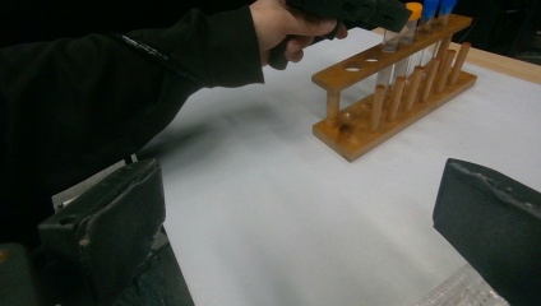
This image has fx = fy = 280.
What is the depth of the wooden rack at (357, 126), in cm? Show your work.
Actual size ≈ 21.1 cm
Edge pixels: (312, 128), (468, 50)
Size in the image = √((468 − 312)² + (128 − 50)²) = 174 px
Distance from the camera = focal length × actual size ÷ size in the image = 280 × 21.1 ÷ 174 = 34.0 cm
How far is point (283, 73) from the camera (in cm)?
48.5
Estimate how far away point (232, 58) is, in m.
0.28
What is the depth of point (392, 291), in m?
0.21
